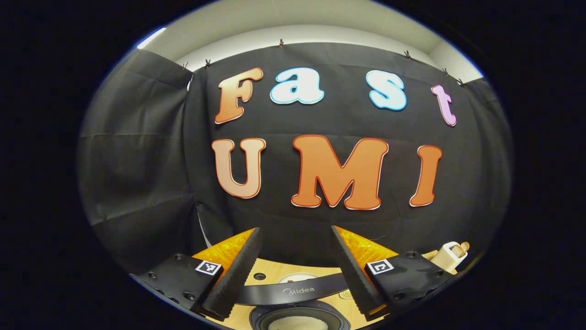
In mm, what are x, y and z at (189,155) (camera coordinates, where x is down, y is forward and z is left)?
(-78, 705, 623)

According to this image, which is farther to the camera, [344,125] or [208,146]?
[208,146]

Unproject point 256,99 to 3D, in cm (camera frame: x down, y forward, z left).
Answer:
(-35.2, 58.5, 17.3)

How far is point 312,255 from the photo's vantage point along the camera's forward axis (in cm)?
59.3

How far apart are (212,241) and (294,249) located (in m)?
0.617

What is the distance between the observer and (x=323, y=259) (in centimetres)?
58.1

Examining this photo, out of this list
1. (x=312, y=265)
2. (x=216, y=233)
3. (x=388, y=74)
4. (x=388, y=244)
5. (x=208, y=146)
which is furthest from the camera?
(x=216, y=233)

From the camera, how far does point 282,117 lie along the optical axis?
563 mm

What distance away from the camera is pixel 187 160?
0.707m

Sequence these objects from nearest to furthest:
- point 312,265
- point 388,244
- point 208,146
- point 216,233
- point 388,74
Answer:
point 388,74 → point 388,244 → point 312,265 → point 208,146 → point 216,233

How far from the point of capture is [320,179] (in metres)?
0.540

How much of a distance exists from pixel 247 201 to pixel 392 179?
64.1cm

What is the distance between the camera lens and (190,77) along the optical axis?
0.653 metres

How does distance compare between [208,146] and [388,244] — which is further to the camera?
[208,146]

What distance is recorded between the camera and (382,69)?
44.2 cm

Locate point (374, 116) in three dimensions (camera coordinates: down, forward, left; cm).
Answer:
(-22.8, 48.2, -31.6)

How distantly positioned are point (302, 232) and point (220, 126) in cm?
69.4

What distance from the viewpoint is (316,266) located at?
596mm

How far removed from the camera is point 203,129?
2.289 ft

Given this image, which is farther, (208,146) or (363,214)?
(208,146)

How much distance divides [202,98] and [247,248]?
3.129ft

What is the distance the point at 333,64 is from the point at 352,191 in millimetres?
644

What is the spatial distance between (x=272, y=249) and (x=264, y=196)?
34.1 cm
